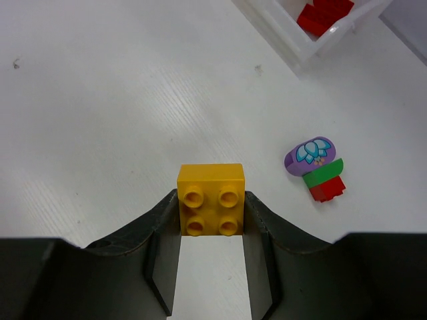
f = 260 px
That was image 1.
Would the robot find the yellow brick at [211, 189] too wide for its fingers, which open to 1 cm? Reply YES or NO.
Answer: YES
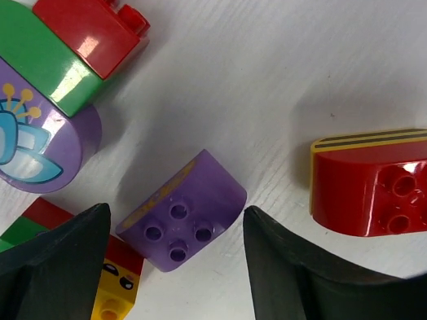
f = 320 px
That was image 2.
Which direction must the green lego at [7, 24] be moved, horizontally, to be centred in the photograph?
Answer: right
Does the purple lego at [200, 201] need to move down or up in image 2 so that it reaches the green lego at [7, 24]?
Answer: up
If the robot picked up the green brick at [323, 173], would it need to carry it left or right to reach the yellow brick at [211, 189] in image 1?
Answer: left
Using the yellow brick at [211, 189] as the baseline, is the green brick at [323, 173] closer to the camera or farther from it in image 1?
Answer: farther
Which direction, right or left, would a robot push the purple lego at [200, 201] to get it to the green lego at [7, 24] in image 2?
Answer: left
